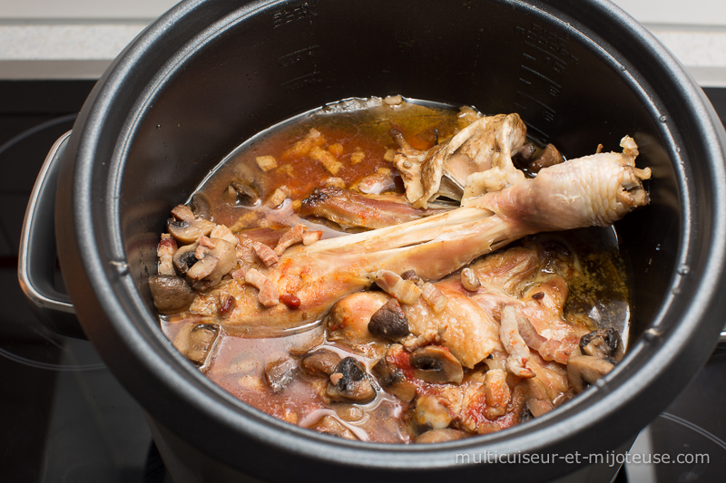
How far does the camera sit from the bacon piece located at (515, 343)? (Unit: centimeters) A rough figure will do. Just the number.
30
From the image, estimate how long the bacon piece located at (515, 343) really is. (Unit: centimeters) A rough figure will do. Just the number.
3
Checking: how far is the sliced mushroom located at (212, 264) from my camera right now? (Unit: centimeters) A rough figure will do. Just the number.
32
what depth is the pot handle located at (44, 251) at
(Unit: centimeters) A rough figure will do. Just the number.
30
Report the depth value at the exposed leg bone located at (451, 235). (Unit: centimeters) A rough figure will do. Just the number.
32
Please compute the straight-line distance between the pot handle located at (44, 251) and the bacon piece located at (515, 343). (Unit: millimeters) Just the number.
182
